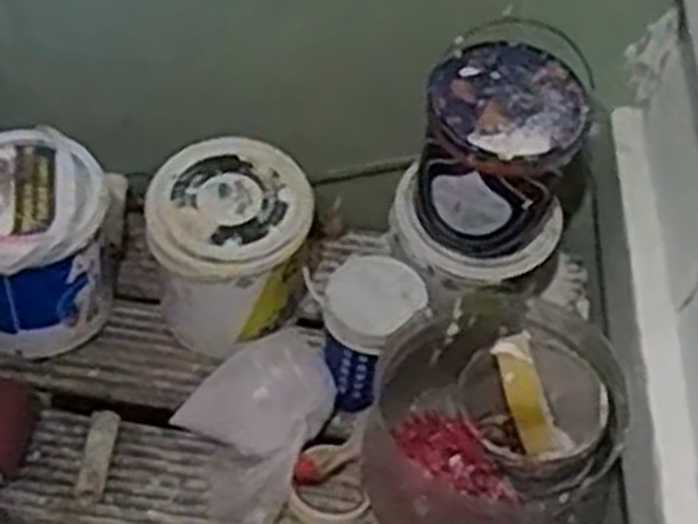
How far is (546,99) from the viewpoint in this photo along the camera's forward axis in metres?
1.048

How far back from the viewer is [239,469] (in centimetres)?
114.0

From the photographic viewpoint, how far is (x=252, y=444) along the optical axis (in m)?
1.140

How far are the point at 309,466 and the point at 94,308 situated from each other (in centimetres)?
30.6

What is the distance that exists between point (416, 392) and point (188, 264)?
0.911ft

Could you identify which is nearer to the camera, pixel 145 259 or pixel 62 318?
pixel 62 318

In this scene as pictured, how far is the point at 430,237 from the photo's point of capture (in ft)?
3.772

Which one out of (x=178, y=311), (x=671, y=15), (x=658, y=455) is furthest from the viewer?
(x=178, y=311)

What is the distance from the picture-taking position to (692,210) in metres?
1.041

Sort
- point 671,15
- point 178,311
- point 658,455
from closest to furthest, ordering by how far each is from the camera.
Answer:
point 658,455
point 671,15
point 178,311

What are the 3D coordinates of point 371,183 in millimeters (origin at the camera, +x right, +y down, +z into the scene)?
(28, -98, 1365)

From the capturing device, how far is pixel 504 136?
3.363 feet

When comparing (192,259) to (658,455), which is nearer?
(658,455)

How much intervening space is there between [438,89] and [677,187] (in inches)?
10.44

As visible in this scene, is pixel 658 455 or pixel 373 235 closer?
pixel 658 455

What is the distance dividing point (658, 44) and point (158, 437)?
67.6 cm

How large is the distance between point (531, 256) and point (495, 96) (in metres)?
0.194

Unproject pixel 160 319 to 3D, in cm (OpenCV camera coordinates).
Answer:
(-22.5, 6.9, 128.8)

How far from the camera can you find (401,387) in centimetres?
116.8

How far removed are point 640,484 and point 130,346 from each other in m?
0.605

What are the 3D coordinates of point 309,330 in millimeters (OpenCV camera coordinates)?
(-47, 80, 1281)

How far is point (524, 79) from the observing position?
1061 millimetres

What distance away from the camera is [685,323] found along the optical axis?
0.995 metres
